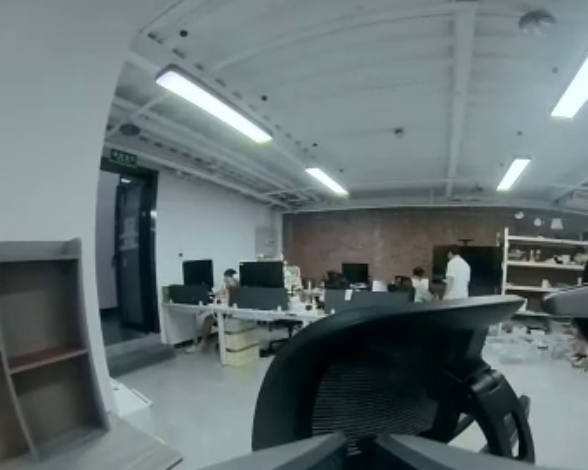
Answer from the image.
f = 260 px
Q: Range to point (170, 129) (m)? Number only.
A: 3.06
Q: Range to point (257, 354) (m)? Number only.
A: 3.43
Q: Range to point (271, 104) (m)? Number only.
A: 2.90
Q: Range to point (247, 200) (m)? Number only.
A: 5.70
